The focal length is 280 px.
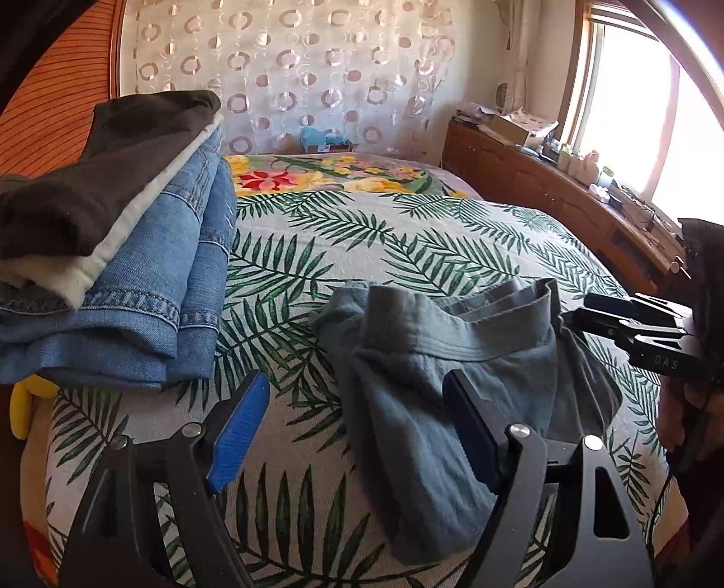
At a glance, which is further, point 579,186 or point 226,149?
point 226,149

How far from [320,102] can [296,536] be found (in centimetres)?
208.8

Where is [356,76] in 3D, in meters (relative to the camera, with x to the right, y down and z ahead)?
(0.009, -1.564, 1.447)

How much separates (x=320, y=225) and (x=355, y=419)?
0.665ft

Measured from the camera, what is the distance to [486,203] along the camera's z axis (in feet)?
1.289

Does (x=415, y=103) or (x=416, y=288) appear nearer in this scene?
(x=416, y=288)

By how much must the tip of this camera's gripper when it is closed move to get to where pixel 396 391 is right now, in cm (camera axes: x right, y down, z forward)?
(1.9, 0.5, -0.7)

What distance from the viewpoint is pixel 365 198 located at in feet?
1.102

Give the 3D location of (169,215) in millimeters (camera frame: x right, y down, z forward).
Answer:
(-108, -52, 131)

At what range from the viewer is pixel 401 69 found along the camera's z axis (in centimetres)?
143.4

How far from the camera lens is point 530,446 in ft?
0.198

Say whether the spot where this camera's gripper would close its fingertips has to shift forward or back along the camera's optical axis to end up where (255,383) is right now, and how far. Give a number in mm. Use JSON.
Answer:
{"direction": "back", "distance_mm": 25}

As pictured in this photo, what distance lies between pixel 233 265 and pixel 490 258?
26.0 centimetres

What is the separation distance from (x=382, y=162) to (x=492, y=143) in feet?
2.985

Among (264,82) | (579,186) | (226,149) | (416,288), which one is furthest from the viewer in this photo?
(226,149)

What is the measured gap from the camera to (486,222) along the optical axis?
34.3cm

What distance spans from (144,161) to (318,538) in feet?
0.679

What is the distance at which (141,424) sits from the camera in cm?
12.0

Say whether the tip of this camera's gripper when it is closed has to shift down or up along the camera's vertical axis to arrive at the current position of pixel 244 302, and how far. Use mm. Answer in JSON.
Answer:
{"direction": "up", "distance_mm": 37}

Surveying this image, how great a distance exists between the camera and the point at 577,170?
3.875ft

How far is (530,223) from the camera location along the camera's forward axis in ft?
1.253

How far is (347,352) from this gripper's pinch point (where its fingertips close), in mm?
22

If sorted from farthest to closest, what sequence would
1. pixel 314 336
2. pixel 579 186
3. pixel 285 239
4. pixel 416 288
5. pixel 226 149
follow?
1. pixel 226 149
2. pixel 579 186
3. pixel 285 239
4. pixel 416 288
5. pixel 314 336

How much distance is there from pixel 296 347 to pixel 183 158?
0.507 feet

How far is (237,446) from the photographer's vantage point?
7.9 cm

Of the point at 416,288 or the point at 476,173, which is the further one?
the point at 476,173

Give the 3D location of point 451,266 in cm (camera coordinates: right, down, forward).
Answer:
(9.2, -3.8, 25.8)
